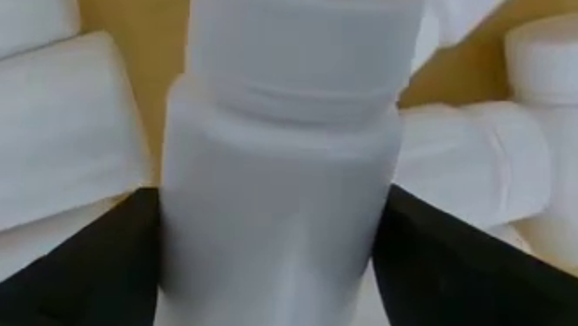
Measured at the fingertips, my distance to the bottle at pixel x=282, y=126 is 3.5 centimetres.
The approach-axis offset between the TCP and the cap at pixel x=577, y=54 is 5.5 centimetres.
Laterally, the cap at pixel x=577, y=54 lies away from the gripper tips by 8.8 centimetres right.
